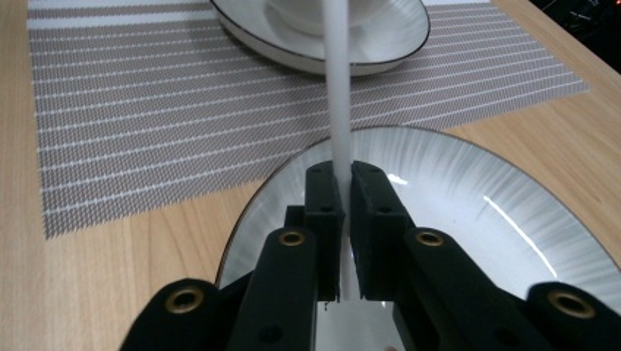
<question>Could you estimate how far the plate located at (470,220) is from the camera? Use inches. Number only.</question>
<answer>6.8</answer>
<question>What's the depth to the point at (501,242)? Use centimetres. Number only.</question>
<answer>16.7</answer>
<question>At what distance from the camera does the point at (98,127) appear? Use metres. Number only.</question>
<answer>0.176</answer>
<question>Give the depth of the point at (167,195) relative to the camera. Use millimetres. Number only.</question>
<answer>163</answer>
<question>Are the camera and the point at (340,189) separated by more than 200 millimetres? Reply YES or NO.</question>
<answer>NO</answer>
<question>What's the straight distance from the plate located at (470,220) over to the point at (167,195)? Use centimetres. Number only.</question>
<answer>16.1</answer>
